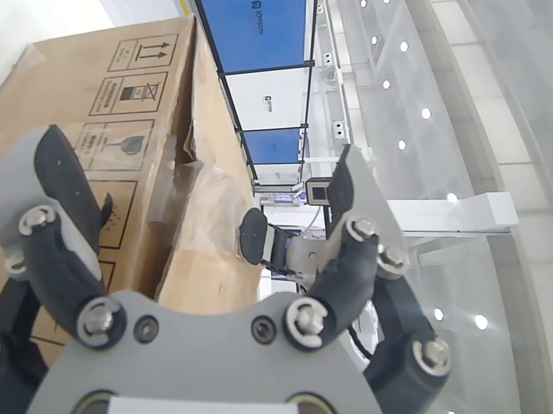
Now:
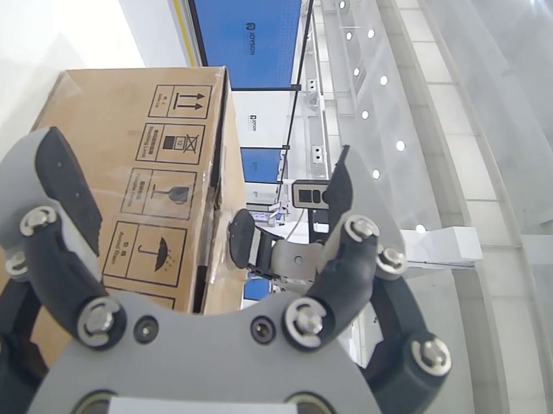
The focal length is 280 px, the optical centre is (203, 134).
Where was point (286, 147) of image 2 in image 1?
[305, 125]
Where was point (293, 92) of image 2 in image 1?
[307, 68]
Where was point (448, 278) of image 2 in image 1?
[484, 245]
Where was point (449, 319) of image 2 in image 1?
[486, 288]
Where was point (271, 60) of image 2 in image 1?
[281, 38]
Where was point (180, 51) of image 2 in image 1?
hidden
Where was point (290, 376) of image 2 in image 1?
on the gripper
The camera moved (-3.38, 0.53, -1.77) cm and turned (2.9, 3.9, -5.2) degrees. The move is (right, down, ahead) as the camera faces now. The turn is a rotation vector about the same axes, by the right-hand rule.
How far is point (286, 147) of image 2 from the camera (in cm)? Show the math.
Same point in image 1: (305, 125)
Lens distortion: small
Corrected for the turn = (305, 125) rotated by (-2.9, -3.9, 5.2) degrees = (284, 147)
Shift in x = 284 - 286 = -2 px, too small to triangulate
Estimated depth ≈ 402.2 cm
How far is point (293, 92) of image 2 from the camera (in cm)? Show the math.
Same point in image 1: (307, 68)
Lens distortion: small
Corrected for the turn = (307, 68) rotated by (-2.9, -3.9, 5.2) degrees = (290, 93)
Shift in x = 290 - 293 = -3 px, too small to triangulate
Estimated depth ≈ 317.7 cm
